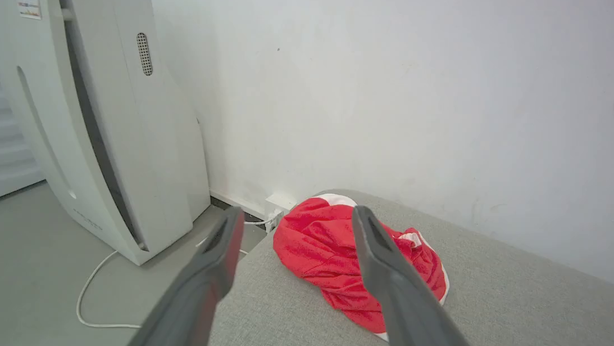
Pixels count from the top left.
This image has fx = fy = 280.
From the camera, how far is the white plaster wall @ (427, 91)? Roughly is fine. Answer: 55 cm
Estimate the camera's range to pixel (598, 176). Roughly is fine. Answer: 45 cm
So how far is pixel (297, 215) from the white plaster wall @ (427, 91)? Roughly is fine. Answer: 37 cm
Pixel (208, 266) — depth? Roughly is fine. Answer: 8 cm
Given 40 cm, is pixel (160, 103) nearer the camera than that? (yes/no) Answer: no
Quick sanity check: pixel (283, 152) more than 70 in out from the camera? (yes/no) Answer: no
